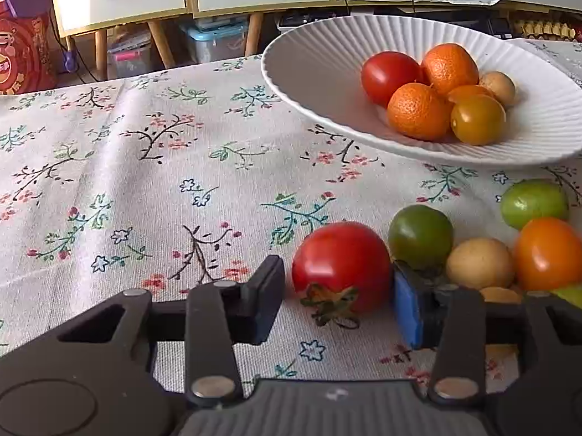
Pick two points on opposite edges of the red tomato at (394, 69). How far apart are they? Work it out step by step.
Real size: about 3.7 cm
Edge pixels: (364, 91), (411, 58)
Size in pixels = sqrt((411 - 364)^2 + (91 - 58)^2) = 57 px
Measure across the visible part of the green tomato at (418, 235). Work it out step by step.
Real size: about 2.7 cm
Edge pixels: (391, 223), (450, 250)
Size in pixels = sqrt((450 - 391)^2 + (250 - 223)^2) = 65 px
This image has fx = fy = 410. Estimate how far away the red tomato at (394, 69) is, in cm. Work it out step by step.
Depth = focal length * real size / size in pixels = 410 * 3.7 / 57 = 26.6 cm
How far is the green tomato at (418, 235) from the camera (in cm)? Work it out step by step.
Depth = focal length * real size / size in pixels = 410 * 2.7 / 65 = 17.0 cm
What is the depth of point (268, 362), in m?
0.134
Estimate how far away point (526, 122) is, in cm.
23.8
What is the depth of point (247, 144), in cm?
23.4
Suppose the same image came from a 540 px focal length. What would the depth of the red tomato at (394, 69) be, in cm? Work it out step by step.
Depth = focal length * real size / size in pixels = 540 * 3.7 / 57 = 35.1 cm
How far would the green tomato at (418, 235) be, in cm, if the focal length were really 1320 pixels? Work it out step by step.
Depth = focal length * real size / size in pixels = 1320 * 2.7 / 65 = 54.8 cm
